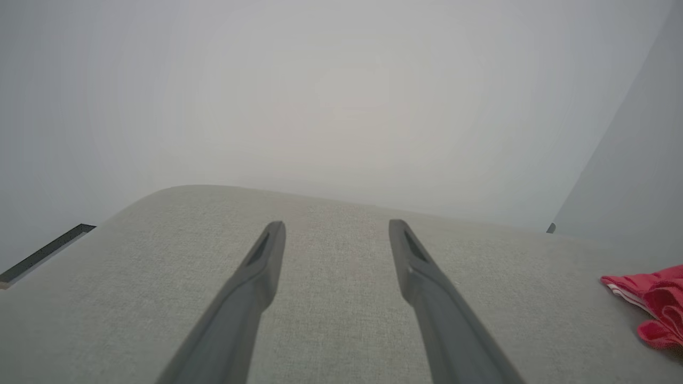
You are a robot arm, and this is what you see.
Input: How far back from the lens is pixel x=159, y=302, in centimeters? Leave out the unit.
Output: 21.5
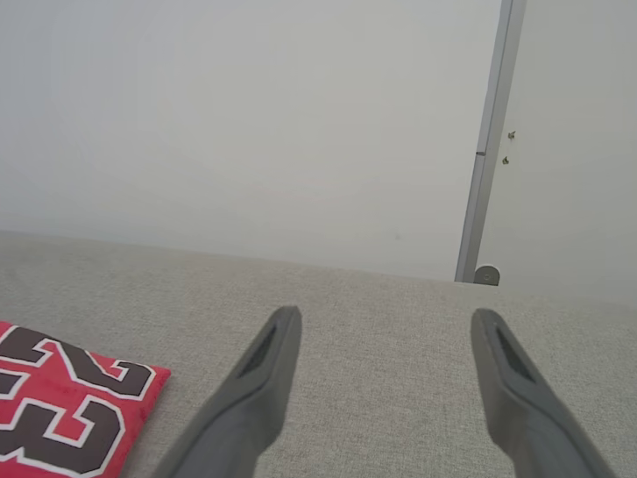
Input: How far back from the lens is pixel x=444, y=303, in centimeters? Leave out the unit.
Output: 38.9
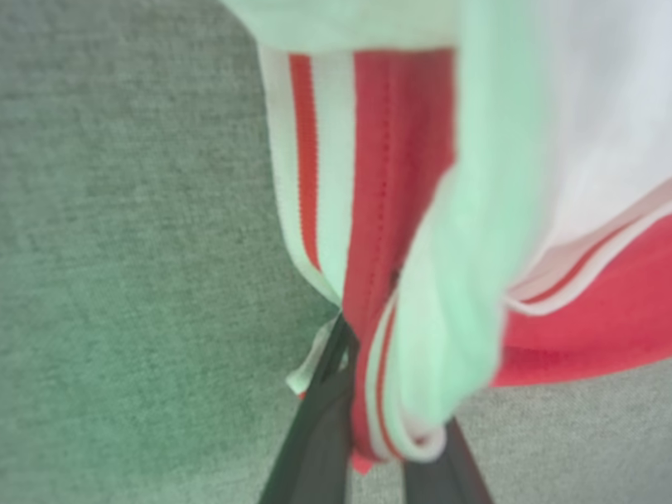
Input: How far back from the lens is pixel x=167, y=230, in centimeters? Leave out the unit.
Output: 7.7
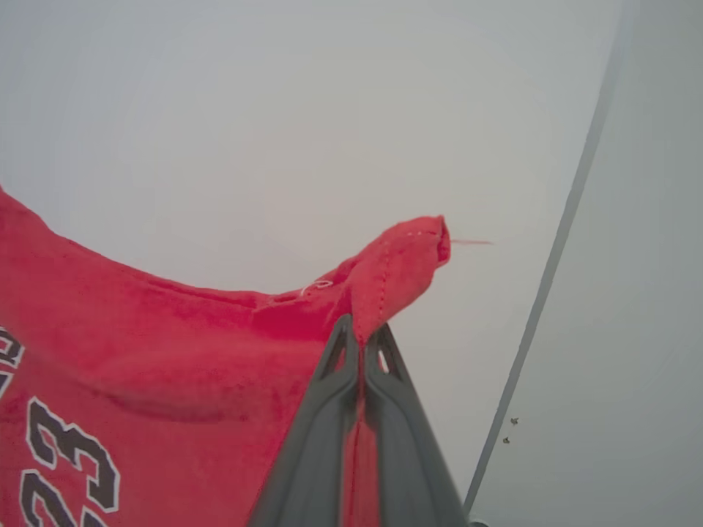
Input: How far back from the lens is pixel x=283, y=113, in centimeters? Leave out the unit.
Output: 36.2
